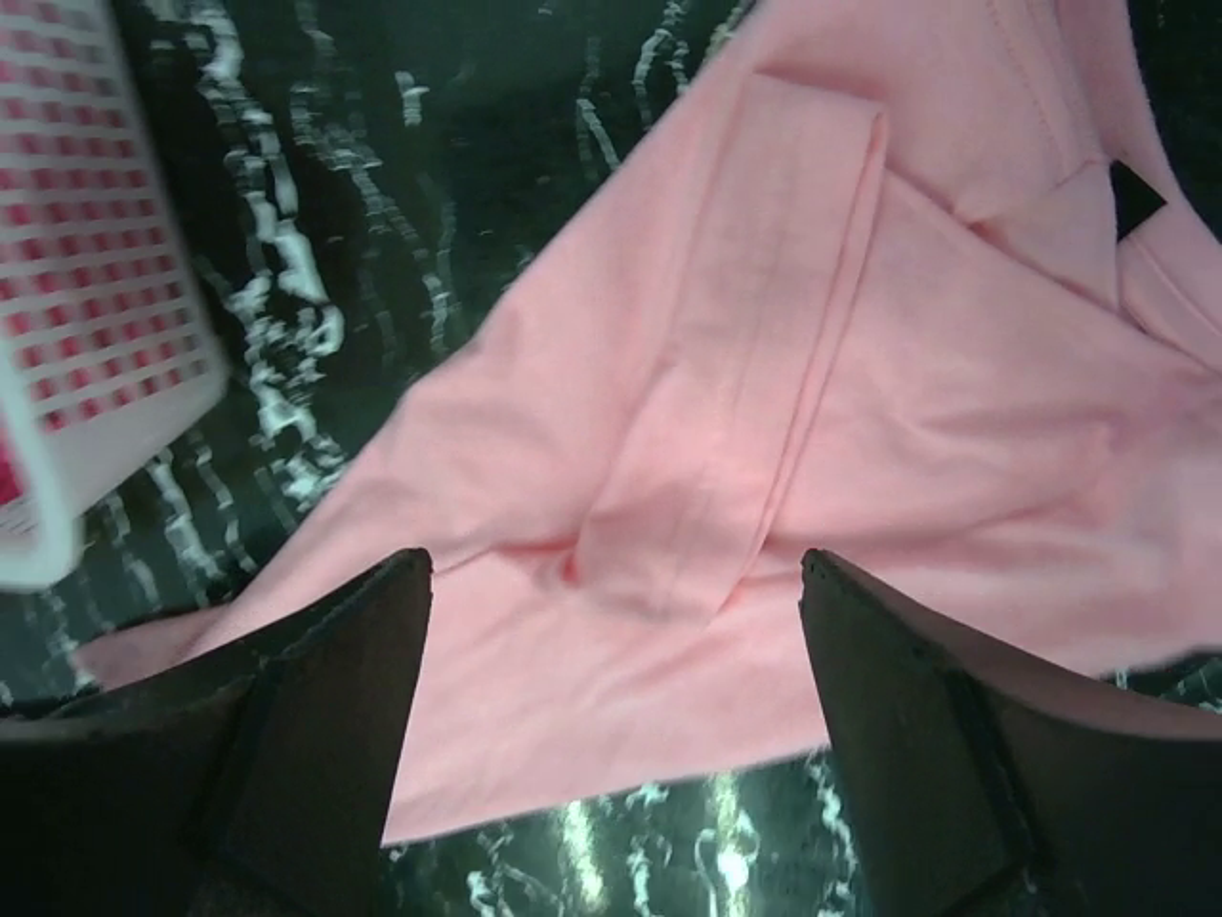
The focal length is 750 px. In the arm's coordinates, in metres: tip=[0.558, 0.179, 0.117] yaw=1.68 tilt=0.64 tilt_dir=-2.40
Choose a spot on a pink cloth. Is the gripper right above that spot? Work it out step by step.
Pink cloth: pixel (850, 323)
Going straight down, the gripper lands at: (736, 429)
Offset right in the picture ~ 0.029 m
Offset up in the picture ~ 0.032 m
Picture right, in the arm's axes = (cos(yaw), sin(yaw)) = (cos(1.68), sin(1.68)) = (-0.109, 0.994)
Picture up, in the arm's axes = (-sin(yaw), cos(yaw)) = (-0.994, -0.109)
Move = offset right * picture right + offset up * picture up = 0.029 * (-0.109, 0.994) + 0.032 * (-0.994, -0.109) = (-0.035, 0.025) m
New position = tip + move = (0.558, 0.179) + (-0.035, 0.025) = (0.523, 0.204) m
Length of the move = sqrt((-0.035)**2 + 0.025**2) = 0.043 m
Lined up (within 0.02 m)? 0.043 >= 0.02, so no
